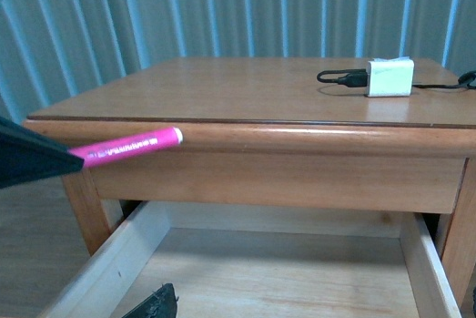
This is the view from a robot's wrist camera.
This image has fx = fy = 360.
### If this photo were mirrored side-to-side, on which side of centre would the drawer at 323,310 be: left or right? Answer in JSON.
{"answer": "left"}

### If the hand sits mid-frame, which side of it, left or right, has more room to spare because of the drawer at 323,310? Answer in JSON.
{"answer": "left"}

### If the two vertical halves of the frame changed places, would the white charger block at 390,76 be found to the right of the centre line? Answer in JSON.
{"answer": "no"}

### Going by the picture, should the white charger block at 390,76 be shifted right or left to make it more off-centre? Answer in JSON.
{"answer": "right"}

